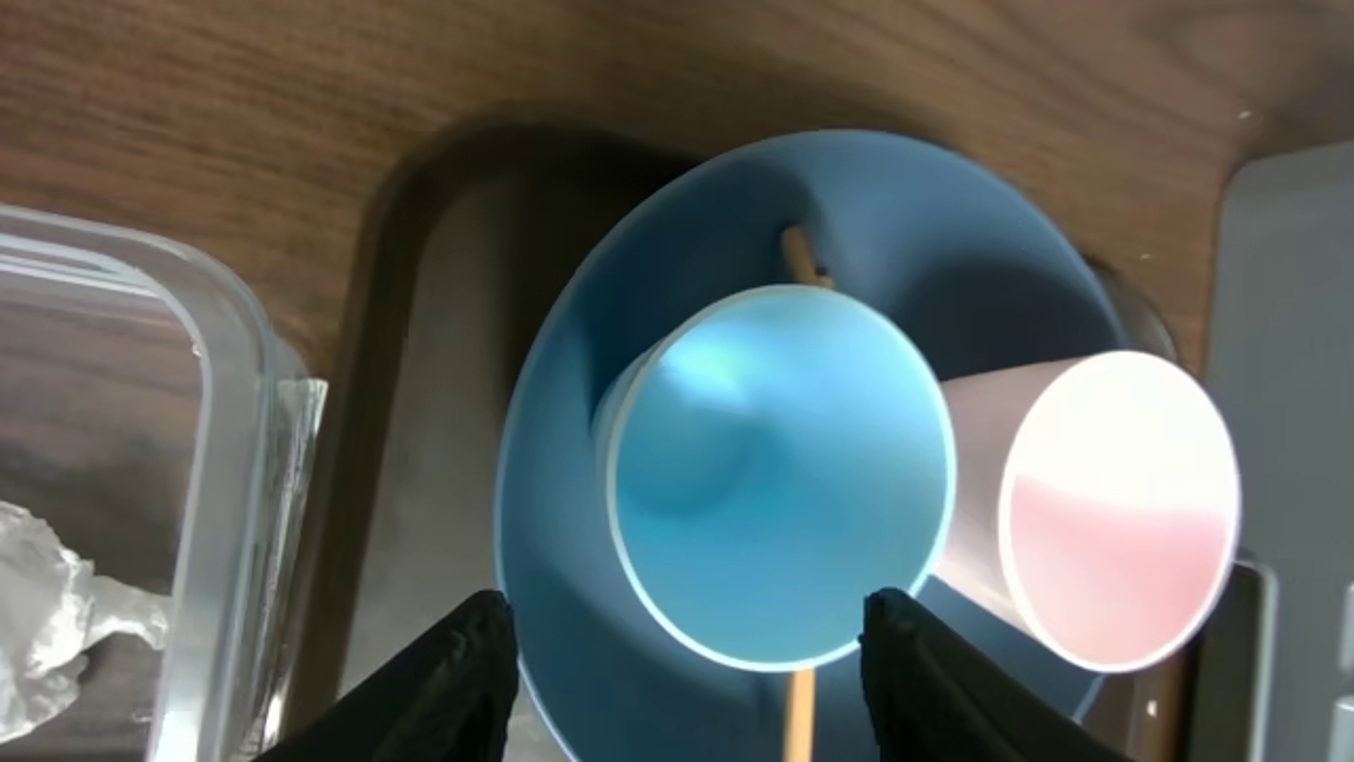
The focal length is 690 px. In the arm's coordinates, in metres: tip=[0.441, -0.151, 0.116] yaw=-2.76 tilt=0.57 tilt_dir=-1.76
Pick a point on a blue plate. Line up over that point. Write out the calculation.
Blue plate: pixel (555, 477)
Where the gripper would land: (611, 560)
Gap right in the image: about -0.001 m
Gap up in the image: about 0.008 m
Image right, in the arm's axes = (cos(yaw), sin(yaw)) = (cos(-2.76), sin(-2.76)) = (-0.928, -0.372)
Image up, in the arm's axes = (-sin(yaw), cos(yaw)) = (0.372, -0.928)
Move = gap right * image right + gap up * image up = -0.001 * (-0.928, -0.372) + 0.008 * (0.372, -0.928) = (0.004, -0.007) m
New position = tip + move = (0.441, -0.151) + (0.004, -0.007) = (0.445, -0.158) m
Distance to move = sqrt(0.004^2 + (-0.007)^2) = 0.008 m
Already lined up (within 0.02 m)? 0.008 < 0.02, so yes
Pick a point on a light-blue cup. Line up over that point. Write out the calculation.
Light-blue cup: pixel (773, 466)
Where the gripper would land: (611, 560)
Gap right in the image: about 0.064 m
Gap up in the image: about 0.010 m
Image right, in the arm's axes = (cos(yaw), sin(yaw)) = (cos(-2.76), sin(-2.76)) = (-0.928, -0.372)
Image up, in the arm's axes = (-sin(yaw), cos(yaw)) = (0.372, -0.928)
Move = gap right * image right + gap up * image up = 0.064 * (-0.928, -0.372) + 0.010 * (0.372, -0.928) = (-0.056, -0.033) m
New position = tip + move = (0.441, -0.151) + (-0.056, -0.033) = (0.385, -0.184) m
Distance to move = sqrt((-0.056)^2 + (-0.033)^2) = 0.065 m
Already lined up (within 0.02 m)? 0.065 >= 0.02, so no
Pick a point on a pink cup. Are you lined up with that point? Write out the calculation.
Pink cup: pixel (1109, 509)
Where the gripper would land: (611, 560)
Gap right in the image: about 0.135 m
Gap up in the image: about 0.002 m
Image right, in the arm's axes = (cos(yaw), sin(yaw)) = (cos(-2.76), sin(-2.76)) = (-0.928, -0.372)
Image up, in the arm's axes = (-sin(yaw), cos(yaw)) = (0.372, -0.928)
Move = gap right * image right + gap up * image up = 0.135 * (-0.928, -0.372) + 0.002 * (0.372, -0.928) = (-0.125, -0.052) m
New position = tip + move = (0.441, -0.151) + (-0.125, -0.052) = (0.316, -0.203) m
Distance to move = sqrt((-0.125)^2 + (-0.052)^2) = 0.135 m
Lined up (within 0.02 m)? 0.135 >= 0.02, so no
